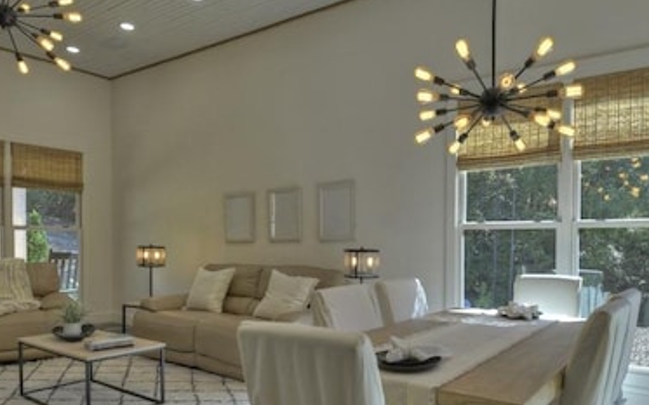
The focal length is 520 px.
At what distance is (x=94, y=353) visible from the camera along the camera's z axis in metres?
3.72

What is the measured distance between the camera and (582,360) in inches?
65.9

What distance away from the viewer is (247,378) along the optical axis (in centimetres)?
153

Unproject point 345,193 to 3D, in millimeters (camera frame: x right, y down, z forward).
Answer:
(231, -72, 5401)

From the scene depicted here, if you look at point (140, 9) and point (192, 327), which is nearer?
point (192, 327)

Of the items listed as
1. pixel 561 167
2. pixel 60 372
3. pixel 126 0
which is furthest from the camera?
pixel 126 0

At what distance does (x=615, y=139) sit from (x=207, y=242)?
4949 millimetres

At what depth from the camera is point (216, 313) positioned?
5468mm

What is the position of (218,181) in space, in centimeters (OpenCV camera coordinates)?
(-130, -23, 686)

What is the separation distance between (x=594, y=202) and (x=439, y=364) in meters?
2.60

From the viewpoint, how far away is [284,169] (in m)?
6.08

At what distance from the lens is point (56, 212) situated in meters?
7.85

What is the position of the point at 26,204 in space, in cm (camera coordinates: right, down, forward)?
(-392, 7, 756)

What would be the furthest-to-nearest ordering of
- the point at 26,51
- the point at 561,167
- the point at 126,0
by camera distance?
1. the point at 26,51
2. the point at 126,0
3. the point at 561,167

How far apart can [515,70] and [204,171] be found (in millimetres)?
4215

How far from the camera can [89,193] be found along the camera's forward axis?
8138mm

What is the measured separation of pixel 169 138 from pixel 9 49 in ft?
6.85

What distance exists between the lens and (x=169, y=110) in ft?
24.9

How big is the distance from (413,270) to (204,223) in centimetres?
326

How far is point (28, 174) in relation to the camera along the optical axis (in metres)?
7.51

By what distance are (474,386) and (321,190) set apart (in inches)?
161

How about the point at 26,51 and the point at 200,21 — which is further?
the point at 26,51

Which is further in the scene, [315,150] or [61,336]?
[315,150]
